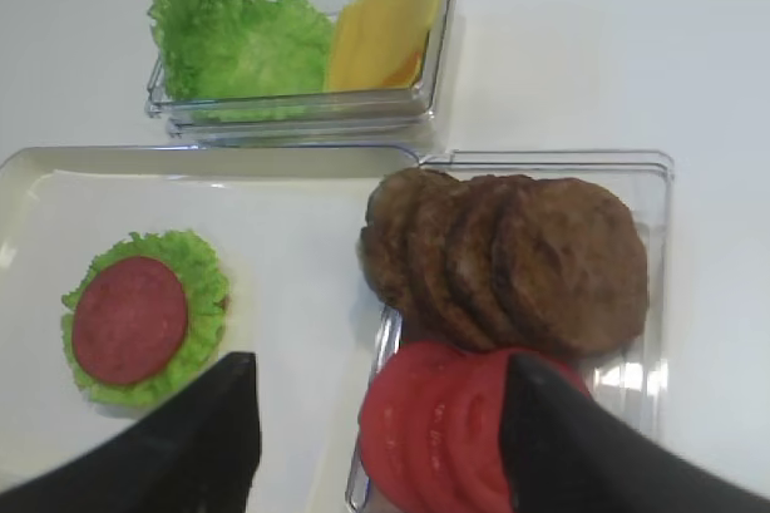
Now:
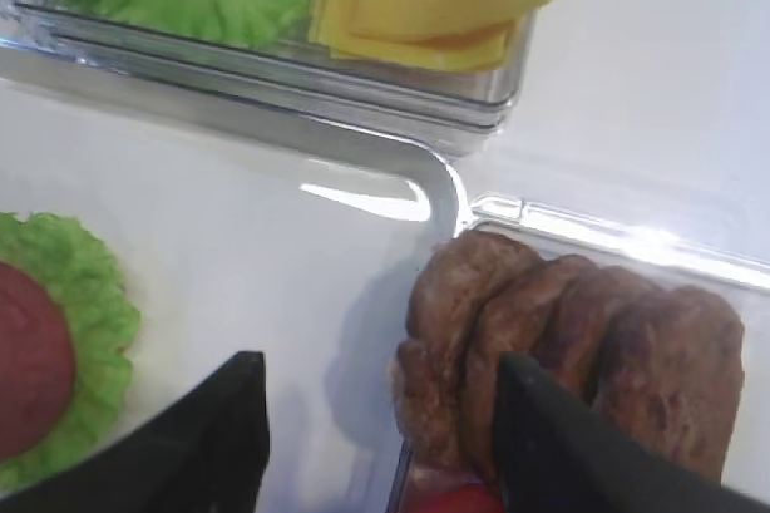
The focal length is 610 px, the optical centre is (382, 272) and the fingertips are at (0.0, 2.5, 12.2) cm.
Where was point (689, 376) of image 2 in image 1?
[577, 235]
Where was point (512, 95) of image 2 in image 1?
[426, 87]
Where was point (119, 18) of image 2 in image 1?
[210, 97]
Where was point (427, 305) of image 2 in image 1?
[374, 201]
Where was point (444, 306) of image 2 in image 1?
[385, 200]
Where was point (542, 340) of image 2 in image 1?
[458, 219]
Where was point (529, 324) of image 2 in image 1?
[447, 207]
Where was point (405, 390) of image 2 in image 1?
[365, 251]
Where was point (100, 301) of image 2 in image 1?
[204, 277]
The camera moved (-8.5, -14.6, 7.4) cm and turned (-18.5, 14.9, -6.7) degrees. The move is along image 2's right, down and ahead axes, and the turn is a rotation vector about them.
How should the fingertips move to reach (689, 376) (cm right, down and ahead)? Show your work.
In image 1: (577, 235)
Lens distortion: small
Corrected for the turn = (577, 235) rotated by (18.5, -14.9, 6.7) degrees = (433, 48)
Disparity in y = 48 − 376 = -328 px
Pixels from centre = 48 − 272 = -224 px
Depth = (focal length × move down − pixels from centre × move ahead) ÷ disparity = (610 × (-14.6) − (-224) × 7.4) ÷ (-328) = (-8906 − (-1657.6)) ÷ (-328) = -7248.4 ÷ (-328) = 22.1 cm
Right of the camera = (x − centre x) × depth ÷ focal length = (689 − 382) × 22.1 ÷ 610 = 11.1 cm
Down from the camera = (y − centre y) × depth ÷ focal length = (376 − 272) × 22.1 ÷ 610 = 3.8 cm
From the fingertips = (right, down, depth) − fingertips = (11.1, 3.8, 22.1) − (0.0, 2.5, 12.2) = (11.1, 1.3, 9.9) cm
Would the fingertips close on that exact spot? no
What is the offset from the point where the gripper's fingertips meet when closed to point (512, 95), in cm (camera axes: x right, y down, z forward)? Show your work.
In image 1: (426, 87)
Lens distortion: small
Corrected for the turn = (426, 87) rotated by (18.5, -14.9, 6.7) degrees = (297, -167)
Disparity in y = -167 − 95 = -262 px
Pixels from centre = -167 − 272 = -439 px
Depth = (focal length × move down − pixels from centre × move ahead) ÷ disparity = (610 × (-14.6) − (-439) × 7.4) ÷ (-262) = (-8906 − (-3248.6)) ÷ (-262) = -5657.4 ÷ (-262) = 21.6 cm
Right of the camera = (x − centre x) × depth ÷ focal length = (512 − 382) × 21.6 ÷ 610 = 4.6 cm
Down from the camera = (y − centre y) × depth ÷ focal length = (95 − 272) × 21.6 ÷ 610 = -6.3 cm
From the fingertips = (right, down, depth) − fingertips = (4.6, -6.3, 21.6) − (0.0, 2.5, 12.2) = (4.6, -8.8, 9.4) cm
Would the fingertips close on that exact spot? no
